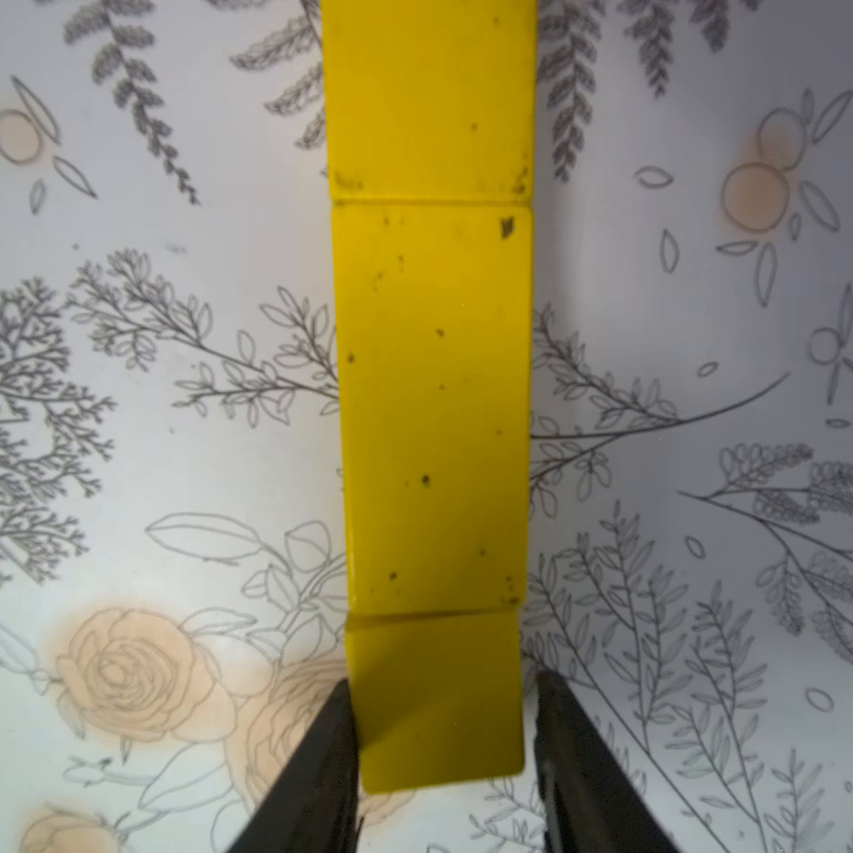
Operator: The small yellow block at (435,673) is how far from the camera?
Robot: 8.2cm
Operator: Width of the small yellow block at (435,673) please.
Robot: 2.9cm
